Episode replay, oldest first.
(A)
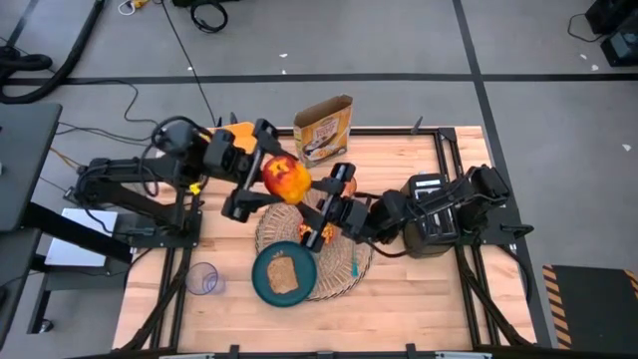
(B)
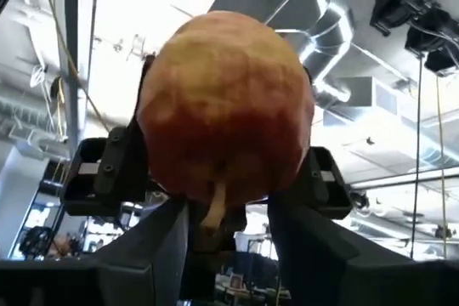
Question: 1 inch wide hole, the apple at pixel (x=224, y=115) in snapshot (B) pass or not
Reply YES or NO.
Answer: NO

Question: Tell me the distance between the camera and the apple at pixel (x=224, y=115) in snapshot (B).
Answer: 3.4 inches

